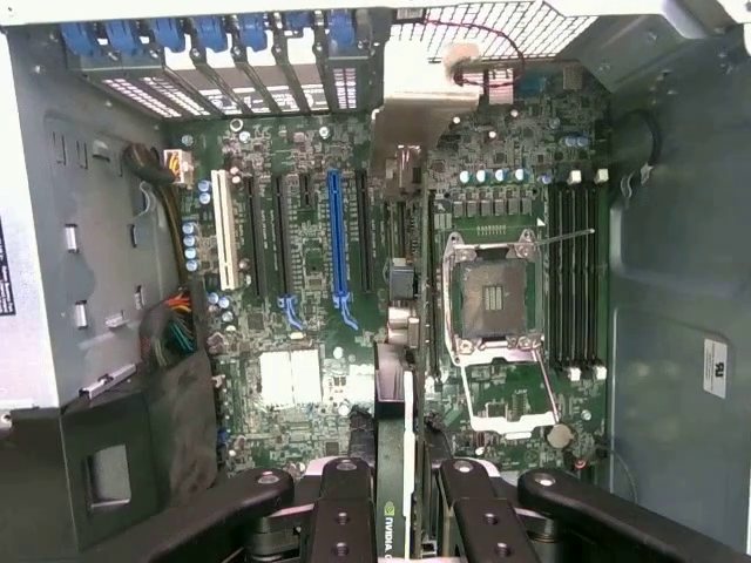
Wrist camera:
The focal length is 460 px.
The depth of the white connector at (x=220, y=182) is 328 millimetres.
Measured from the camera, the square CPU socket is 353 millimetres away.
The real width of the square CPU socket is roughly 47 millimetres.
